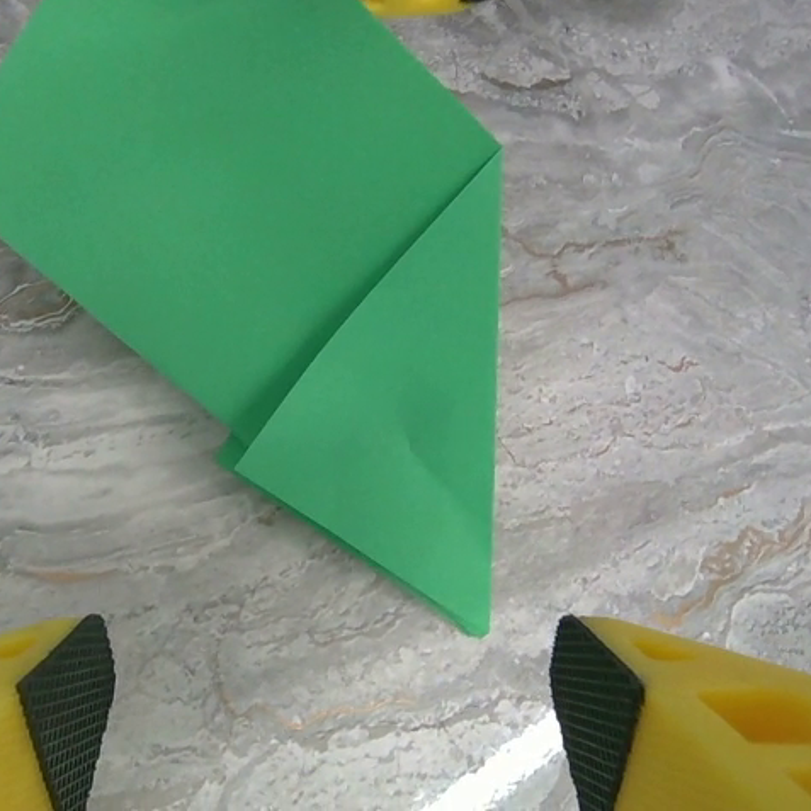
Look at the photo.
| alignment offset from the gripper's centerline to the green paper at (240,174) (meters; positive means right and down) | (-0.020, -0.054) |
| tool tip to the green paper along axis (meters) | 0.086 |
